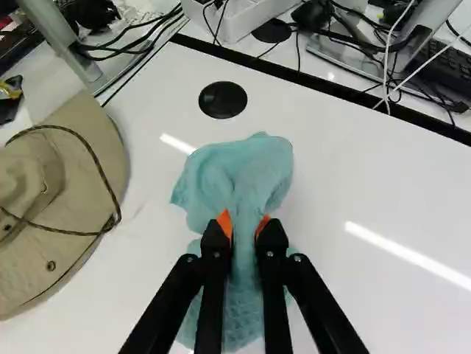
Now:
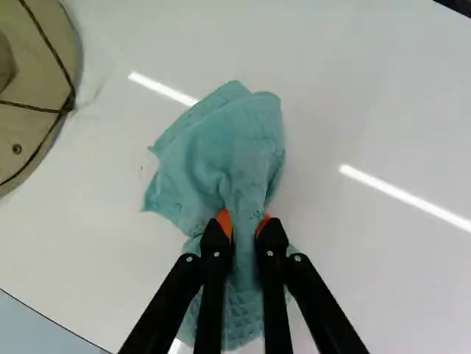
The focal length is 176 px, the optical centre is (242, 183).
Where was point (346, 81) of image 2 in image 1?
[364, 213]
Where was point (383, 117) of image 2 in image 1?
[404, 250]
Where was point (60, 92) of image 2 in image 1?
[104, 212]
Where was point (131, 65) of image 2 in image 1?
[172, 188]
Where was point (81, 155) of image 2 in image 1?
[112, 276]
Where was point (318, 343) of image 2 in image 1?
on the gripper
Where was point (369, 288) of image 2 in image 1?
out of view
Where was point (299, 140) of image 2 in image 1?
[327, 272]
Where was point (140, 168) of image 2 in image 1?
hidden
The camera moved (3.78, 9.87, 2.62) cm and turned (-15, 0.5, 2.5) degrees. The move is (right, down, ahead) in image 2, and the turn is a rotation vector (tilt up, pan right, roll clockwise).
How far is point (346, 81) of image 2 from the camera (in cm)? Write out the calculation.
Match in image 1: (364, 213)
Lens distortion: small
Corrected for the turn = (364, 213) rotated by (15, -0.5, -2.5) degrees = (361, 161)
Shift in y = 161 - 81 = 80 px
Pixels from centre = 161 - 183 = -22 px
Depth = (focal length * move down - pixels from centre * move ahead) / shift = (176 * 9.87 - (-22) * 2.62) / 80 = (1737.12 - (-57.64)) / 80 = 1794.76 / 80 = 22.4 cm
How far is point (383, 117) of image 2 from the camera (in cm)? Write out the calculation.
Match in image 1: (404, 250)
Lens distortion: small
Corrected for the turn = (404, 250) rotated by (15, -0.5, -2.5) degrees = (394, 194)
Shift in y = 194 - 117 = 77 px
Pixels from centre = 194 - 183 = 11 px
Depth = (focal length * move down - pixels from centre * move ahead) / shift = (176 * 9.87 - 11 * 2.62) / 77 = (1737.12 - 28.82) / 77 = 1708.3 / 77 = 22.2 cm
